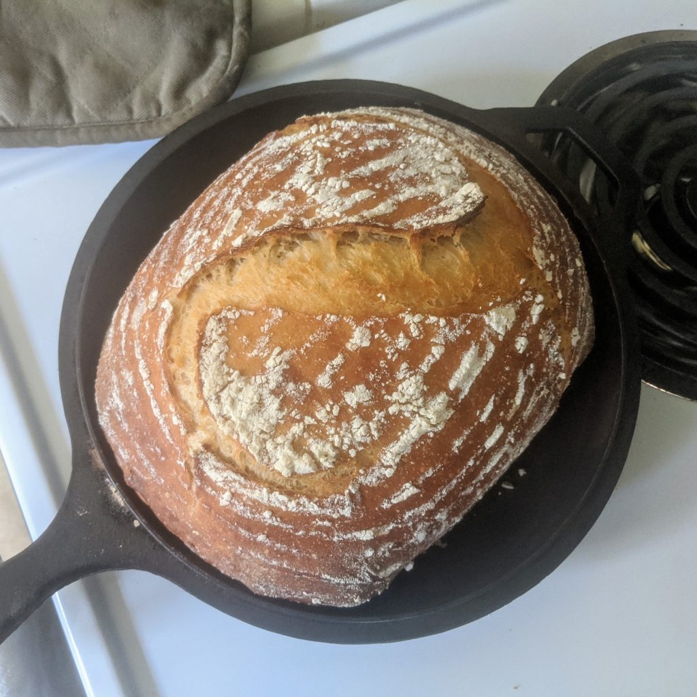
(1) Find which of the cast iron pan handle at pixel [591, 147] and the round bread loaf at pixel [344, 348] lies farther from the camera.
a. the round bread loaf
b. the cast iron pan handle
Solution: b
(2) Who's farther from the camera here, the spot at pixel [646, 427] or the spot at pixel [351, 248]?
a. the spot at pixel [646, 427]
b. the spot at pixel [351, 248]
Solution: a
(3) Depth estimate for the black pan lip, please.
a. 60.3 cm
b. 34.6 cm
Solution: b
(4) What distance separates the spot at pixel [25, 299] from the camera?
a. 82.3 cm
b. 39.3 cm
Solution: b
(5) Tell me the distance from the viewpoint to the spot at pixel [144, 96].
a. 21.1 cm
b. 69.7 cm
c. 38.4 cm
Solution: c
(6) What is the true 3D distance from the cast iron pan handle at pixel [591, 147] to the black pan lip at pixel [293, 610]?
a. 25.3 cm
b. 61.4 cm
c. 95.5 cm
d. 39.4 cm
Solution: a
